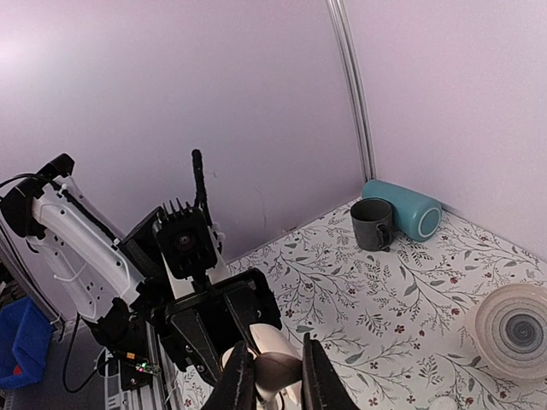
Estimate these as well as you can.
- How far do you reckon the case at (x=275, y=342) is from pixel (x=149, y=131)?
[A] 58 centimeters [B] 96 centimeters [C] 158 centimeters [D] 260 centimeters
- [A]
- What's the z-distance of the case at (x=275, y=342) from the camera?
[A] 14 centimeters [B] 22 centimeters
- [A]
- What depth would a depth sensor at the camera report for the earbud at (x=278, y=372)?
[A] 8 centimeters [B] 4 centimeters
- [A]
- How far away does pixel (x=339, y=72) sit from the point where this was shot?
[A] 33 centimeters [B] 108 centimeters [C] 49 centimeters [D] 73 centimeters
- [D]
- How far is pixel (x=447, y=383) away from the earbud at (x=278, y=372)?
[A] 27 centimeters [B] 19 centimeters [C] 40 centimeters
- [C]
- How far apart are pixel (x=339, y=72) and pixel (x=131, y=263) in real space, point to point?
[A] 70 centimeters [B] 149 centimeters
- [A]
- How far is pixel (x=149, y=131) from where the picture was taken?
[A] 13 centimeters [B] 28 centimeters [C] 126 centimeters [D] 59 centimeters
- [D]
